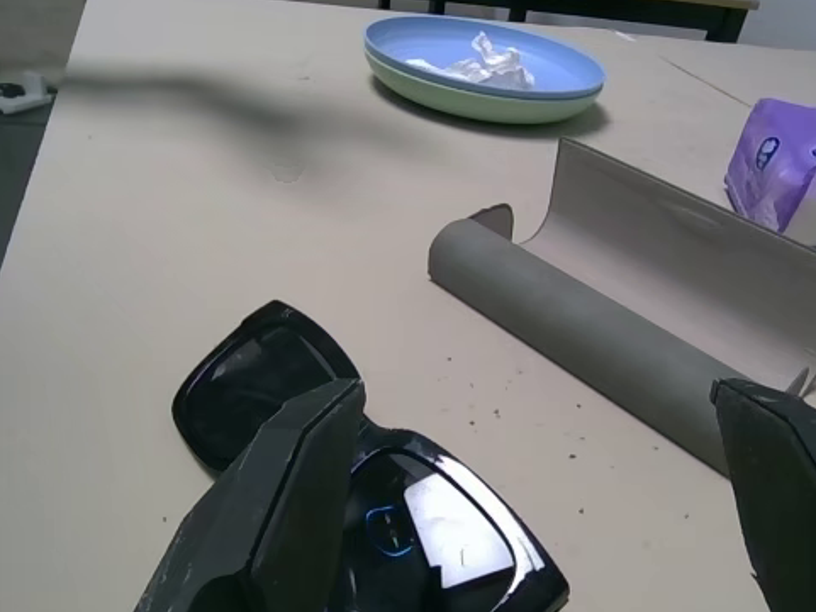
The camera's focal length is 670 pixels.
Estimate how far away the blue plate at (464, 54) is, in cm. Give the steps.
Real span ≈ 18.8 cm
Endpoints: (365, 38), (602, 77)
Span in pixels = sqrt((602 - 365)^2 + (77 - 38)^2) = 240 px
Depth = focal length * real span / span in pixels = 670 * 18.8 / 240 = 52.5 cm
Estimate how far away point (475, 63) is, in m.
0.463
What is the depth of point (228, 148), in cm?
36.0
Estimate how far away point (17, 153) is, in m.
2.061
